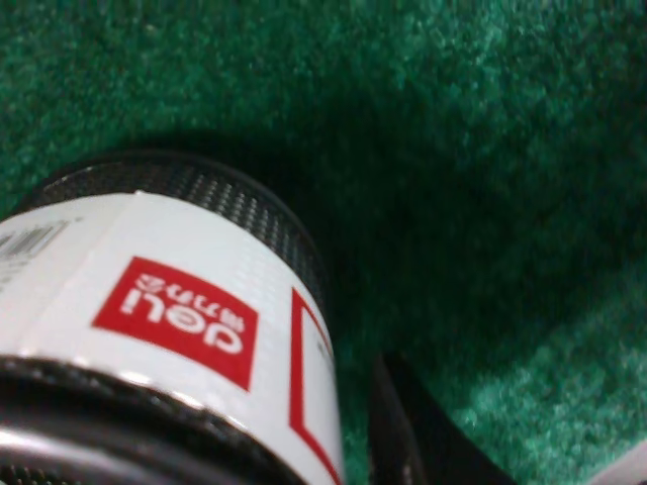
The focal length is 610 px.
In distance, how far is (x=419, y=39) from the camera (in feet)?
0.491

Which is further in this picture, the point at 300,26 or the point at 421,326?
the point at 421,326

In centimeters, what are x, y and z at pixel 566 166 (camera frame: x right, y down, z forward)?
(6.4, -1.9, 16.3)

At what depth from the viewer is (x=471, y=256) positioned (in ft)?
0.552

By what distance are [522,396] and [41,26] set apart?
0.161 m

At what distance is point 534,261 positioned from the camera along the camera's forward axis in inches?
6.71

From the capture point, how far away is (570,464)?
7.57 inches

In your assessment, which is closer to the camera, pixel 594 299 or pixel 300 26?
pixel 300 26

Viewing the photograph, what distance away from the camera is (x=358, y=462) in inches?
7.35

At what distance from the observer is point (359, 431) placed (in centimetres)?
18.3

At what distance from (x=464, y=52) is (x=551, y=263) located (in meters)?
0.063

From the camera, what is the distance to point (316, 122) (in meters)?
0.153

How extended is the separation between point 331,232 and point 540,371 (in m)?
0.076

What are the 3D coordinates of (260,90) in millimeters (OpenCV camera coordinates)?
(-15, -36, 150)

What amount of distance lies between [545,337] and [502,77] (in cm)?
7.5

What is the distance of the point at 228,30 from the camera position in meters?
0.145

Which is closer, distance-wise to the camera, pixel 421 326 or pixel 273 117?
pixel 273 117
